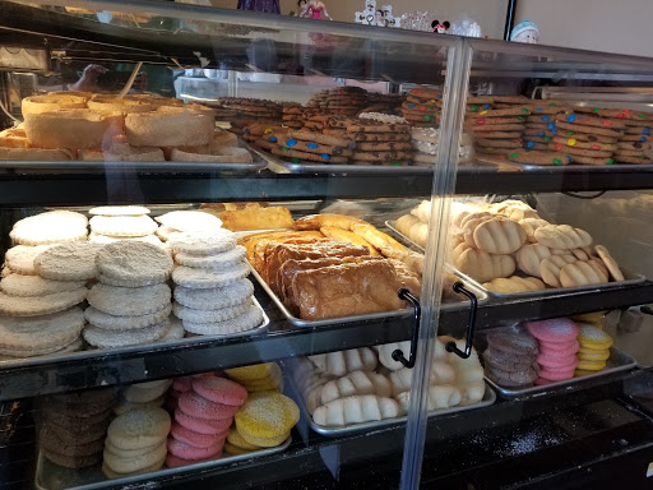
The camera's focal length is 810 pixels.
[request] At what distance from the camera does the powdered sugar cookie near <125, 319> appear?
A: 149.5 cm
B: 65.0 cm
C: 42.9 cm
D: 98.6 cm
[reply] D: 98.6 cm
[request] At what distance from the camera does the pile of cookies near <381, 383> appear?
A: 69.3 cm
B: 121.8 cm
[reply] B: 121.8 cm
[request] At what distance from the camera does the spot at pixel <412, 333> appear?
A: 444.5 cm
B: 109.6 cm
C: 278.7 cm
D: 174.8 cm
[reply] B: 109.6 cm
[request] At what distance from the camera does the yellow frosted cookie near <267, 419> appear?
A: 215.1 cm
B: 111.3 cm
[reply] B: 111.3 cm
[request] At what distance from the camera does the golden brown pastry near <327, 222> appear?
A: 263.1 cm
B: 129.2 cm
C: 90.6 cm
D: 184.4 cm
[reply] B: 129.2 cm
